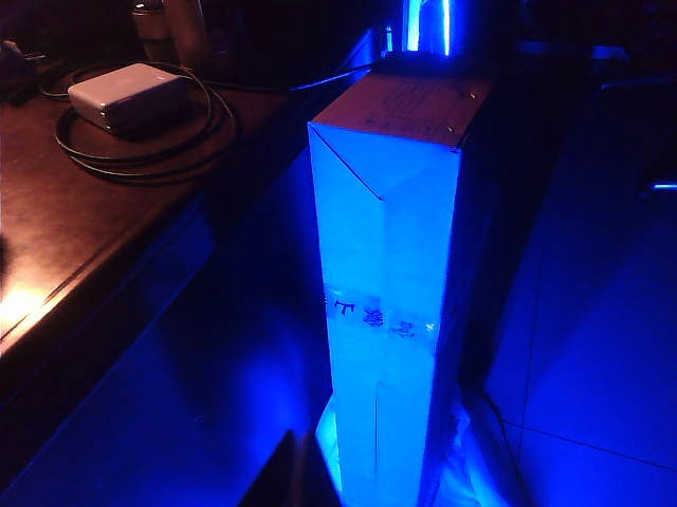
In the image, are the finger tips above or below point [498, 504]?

above

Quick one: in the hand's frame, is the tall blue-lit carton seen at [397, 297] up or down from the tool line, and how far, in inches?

6.6 inches down

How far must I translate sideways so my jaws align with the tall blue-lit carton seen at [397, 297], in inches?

1.9 inches to the right

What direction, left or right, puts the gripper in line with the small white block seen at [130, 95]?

left

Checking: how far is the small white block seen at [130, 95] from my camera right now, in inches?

16.3 inches

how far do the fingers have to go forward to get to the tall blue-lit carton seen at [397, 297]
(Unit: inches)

10.7 inches

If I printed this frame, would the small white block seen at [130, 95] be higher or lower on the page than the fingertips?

higher

